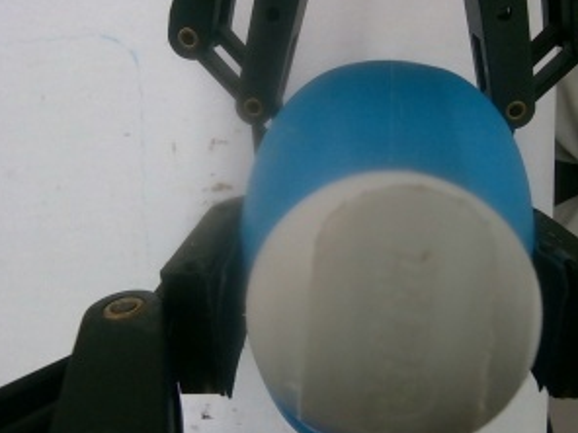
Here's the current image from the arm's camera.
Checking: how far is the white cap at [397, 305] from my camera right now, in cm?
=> 6.5 cm
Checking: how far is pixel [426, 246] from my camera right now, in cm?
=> 6.3 cm
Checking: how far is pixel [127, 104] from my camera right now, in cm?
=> 33.3 cm
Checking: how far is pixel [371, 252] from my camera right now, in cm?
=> 6.4 cm
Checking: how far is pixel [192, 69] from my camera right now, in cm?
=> 32.1 cm
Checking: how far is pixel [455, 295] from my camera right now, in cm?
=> 6.3 cm
